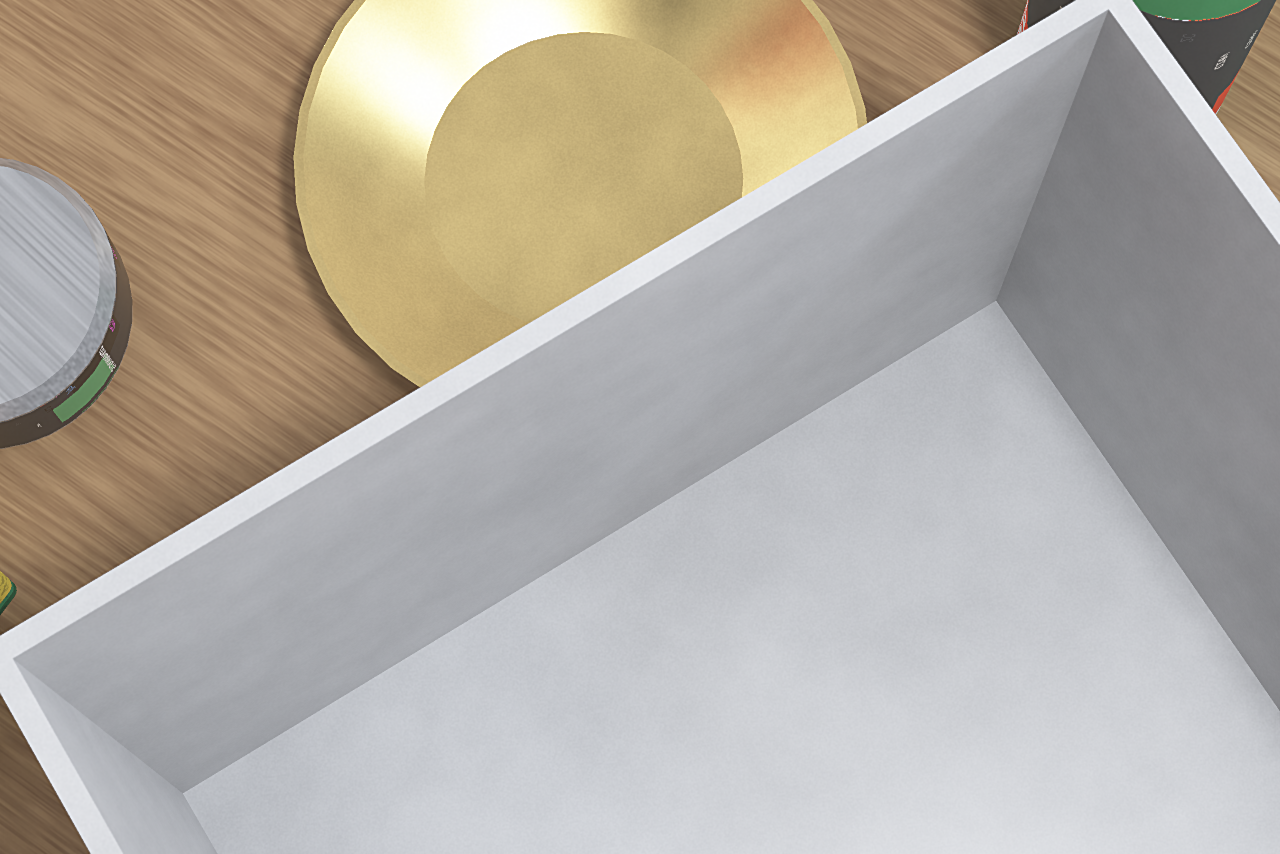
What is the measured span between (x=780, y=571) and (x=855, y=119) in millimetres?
141

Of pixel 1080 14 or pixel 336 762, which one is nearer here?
pixel 1080 14

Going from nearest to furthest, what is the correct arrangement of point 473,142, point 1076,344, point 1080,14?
point 1080,14, point 1076,344, point 473,142

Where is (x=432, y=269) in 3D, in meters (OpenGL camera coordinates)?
(-0.064, 0.049, -0.834)

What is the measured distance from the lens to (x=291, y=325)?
0.84 m

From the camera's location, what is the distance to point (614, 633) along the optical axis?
0.81m

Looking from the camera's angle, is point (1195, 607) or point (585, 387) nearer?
point (585, 387)

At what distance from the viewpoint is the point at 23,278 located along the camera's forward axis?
2.637ft

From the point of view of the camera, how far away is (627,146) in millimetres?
847

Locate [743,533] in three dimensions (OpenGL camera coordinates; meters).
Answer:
(0.031, -0.032, -0.814)

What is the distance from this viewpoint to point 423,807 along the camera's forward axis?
0.79m

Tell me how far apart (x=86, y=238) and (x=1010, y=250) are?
0.901 feet

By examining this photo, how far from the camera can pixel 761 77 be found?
846 mm

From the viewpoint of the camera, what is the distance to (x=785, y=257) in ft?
2.15

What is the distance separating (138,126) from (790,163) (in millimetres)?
207

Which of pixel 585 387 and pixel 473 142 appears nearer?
pixel 585 387

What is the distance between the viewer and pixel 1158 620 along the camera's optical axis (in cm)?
80.6

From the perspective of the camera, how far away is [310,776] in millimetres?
796

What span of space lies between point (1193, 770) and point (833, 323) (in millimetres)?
178

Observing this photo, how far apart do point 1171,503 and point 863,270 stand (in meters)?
0.14

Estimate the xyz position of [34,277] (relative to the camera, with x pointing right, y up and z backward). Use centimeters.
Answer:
(-18.1, 4.5, -80.4)

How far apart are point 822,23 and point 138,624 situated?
0.33 meters

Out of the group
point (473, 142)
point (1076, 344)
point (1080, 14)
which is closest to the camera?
point (1080, 14)
